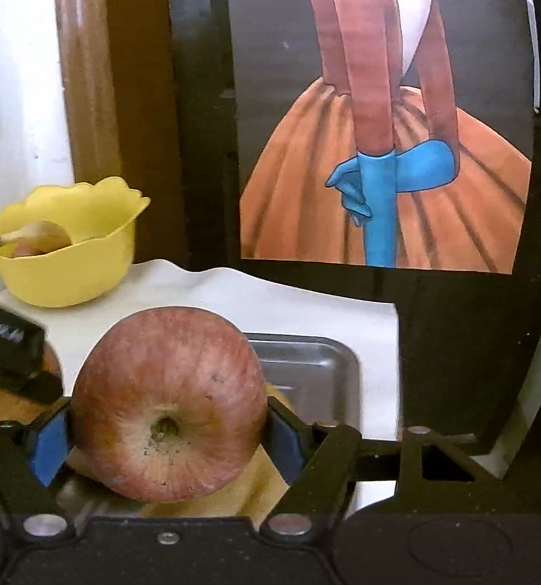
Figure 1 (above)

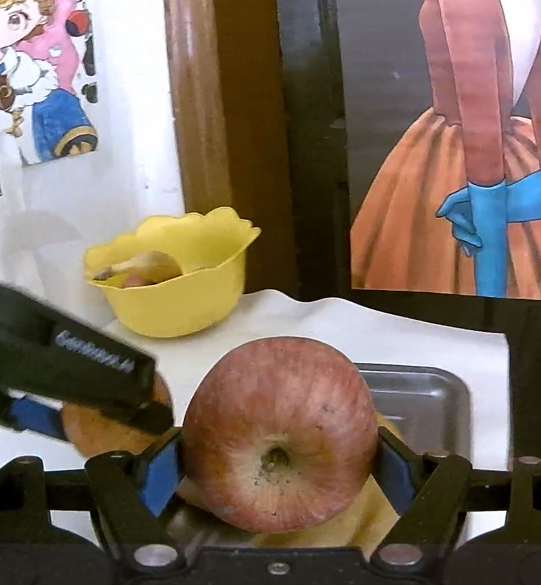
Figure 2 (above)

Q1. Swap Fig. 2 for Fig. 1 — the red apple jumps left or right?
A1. Left

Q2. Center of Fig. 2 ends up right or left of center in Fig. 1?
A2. Left

